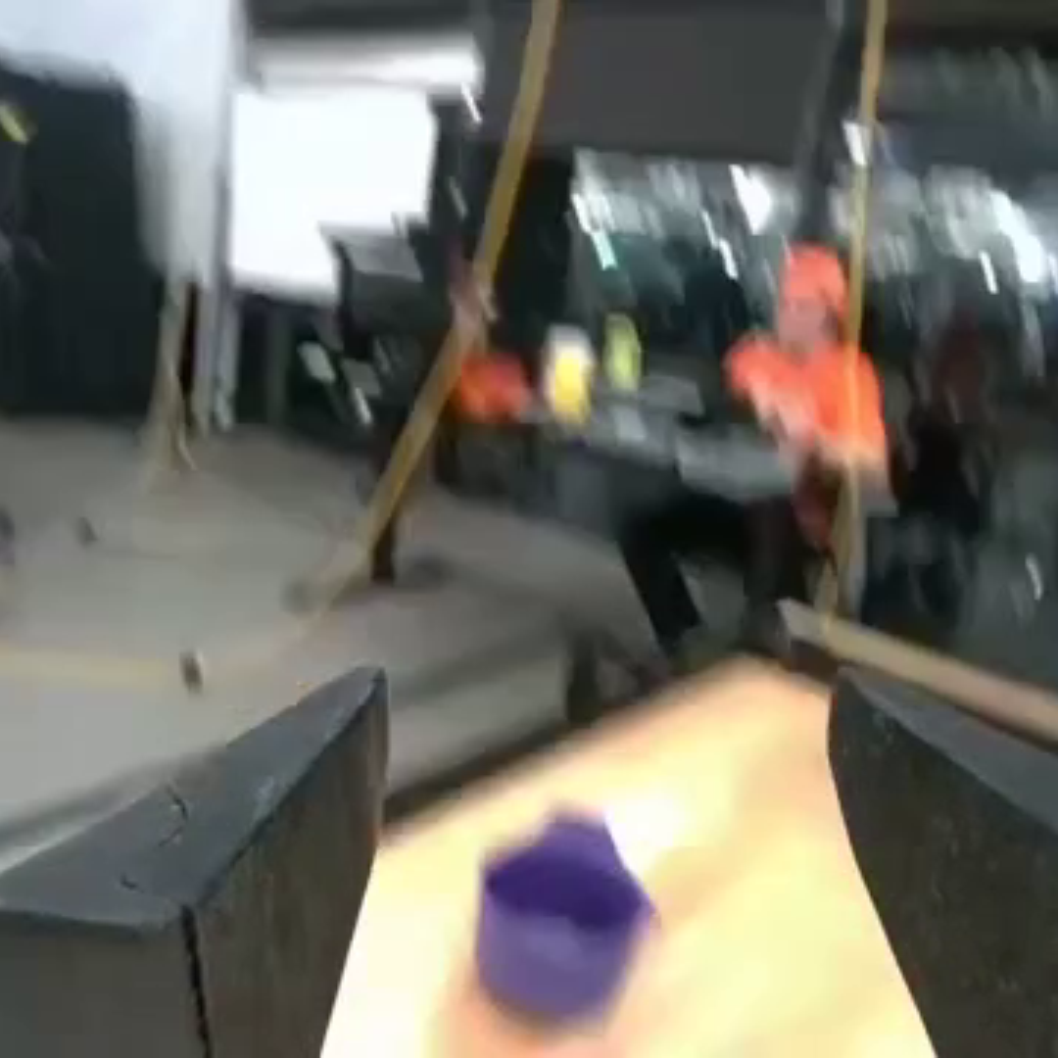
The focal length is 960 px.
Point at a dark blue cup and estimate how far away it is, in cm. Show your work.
Position in the image: (553, 900)
Edges: (478, 974), (635, 882)
Apparent size = sqrt((635 - 478)**2 + (974 - 882)**2) = 182 px
True size ~ 8.2 cm
Distance = focal length * true size / apparent size = 960 * 8.2 / 182 = 43.3 cm
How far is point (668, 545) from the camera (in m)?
3.10
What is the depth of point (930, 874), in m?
0.08
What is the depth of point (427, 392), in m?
2.95
